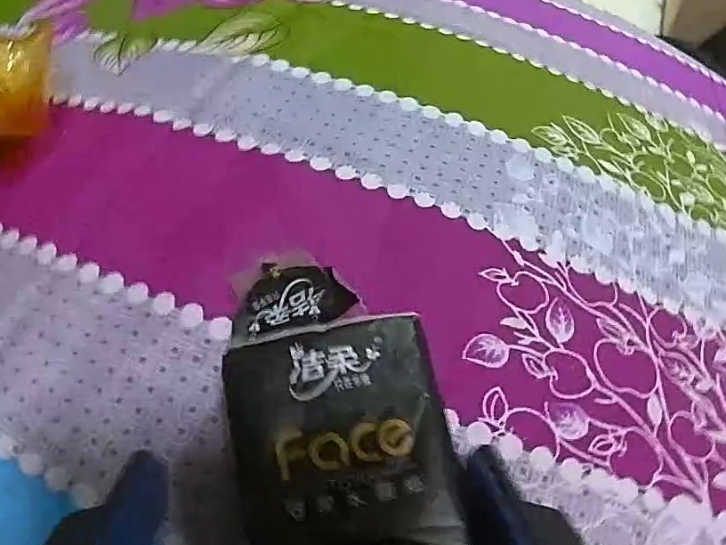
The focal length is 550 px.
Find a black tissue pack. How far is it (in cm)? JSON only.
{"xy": [342, 448], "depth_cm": 9.9}
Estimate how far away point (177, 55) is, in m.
0.20
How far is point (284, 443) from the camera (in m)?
0.10
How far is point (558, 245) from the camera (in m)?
0.16
